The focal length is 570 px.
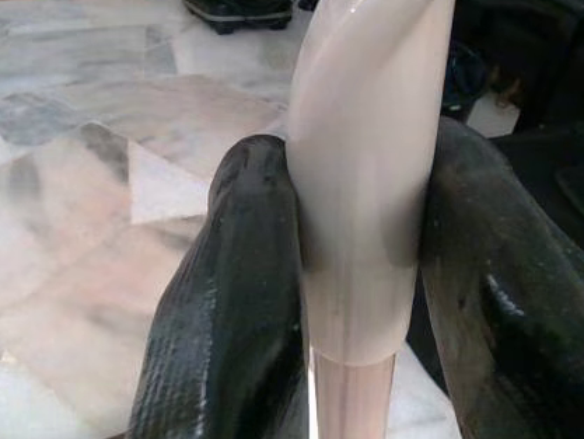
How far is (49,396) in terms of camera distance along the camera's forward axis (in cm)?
80.1

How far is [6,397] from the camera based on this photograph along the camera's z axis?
0.79 m

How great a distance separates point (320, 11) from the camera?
0.07 meters

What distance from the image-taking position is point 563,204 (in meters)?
0.84

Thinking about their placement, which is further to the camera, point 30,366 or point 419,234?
point 30,366

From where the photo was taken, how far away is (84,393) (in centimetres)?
80.8

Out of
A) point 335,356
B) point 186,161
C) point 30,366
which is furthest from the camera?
point 186,161

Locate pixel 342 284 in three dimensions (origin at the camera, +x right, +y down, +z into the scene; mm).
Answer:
(8, 10, 92)

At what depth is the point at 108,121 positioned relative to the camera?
4.031 feet

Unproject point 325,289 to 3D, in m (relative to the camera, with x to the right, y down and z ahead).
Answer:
(0.006, 0.011, 0.095)

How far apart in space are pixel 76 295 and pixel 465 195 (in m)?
0.92

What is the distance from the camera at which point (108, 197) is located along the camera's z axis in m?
1.06

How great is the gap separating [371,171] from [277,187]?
1.3 centimetres

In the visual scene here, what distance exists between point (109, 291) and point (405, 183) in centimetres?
90.3

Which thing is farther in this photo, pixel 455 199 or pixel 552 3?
pixel 552 3

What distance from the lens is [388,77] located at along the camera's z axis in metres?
0.07

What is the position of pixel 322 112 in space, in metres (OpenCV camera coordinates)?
(0.004, -0.014, 0.072)

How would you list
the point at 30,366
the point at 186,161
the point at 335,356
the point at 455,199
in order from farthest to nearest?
1. the point at 186,161
2. the point at 30,366
3. the point at 335,356
4. the point at 455,199

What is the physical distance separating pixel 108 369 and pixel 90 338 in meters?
0.06

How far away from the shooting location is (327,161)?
7.6cm

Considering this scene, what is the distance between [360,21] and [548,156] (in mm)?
948

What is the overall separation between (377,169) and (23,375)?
0.87m

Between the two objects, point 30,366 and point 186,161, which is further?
point 186,161
